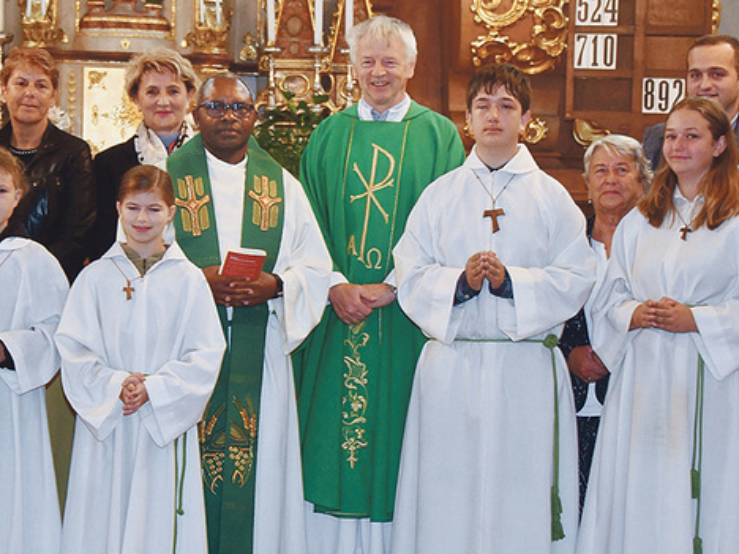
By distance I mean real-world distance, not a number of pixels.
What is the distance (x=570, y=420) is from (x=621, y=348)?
37cm

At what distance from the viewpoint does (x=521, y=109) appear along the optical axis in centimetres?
499

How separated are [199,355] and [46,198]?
1.23 metres

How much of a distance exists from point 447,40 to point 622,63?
3.82 feet

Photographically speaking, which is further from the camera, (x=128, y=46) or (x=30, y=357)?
(x=128, y=46)

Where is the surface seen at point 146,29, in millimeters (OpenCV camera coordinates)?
(-1320, -1465, 7268)

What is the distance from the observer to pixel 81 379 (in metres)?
4.48

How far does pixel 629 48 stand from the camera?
777 centimetres

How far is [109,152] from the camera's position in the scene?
5.70 m

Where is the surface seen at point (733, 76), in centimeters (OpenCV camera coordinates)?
(165, -91, 565)

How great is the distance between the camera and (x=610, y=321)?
4.81 metres

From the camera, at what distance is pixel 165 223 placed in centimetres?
467

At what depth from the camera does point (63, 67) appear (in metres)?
7.13

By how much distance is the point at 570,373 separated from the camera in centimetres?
511

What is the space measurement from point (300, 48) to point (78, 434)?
346 cm

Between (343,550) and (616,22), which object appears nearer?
(343,550)

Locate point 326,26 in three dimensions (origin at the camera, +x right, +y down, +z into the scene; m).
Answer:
(-0.26, -1.51, 7.45)

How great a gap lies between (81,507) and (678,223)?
8.16ft

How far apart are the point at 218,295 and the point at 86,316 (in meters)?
0.54

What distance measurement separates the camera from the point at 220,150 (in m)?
5.14
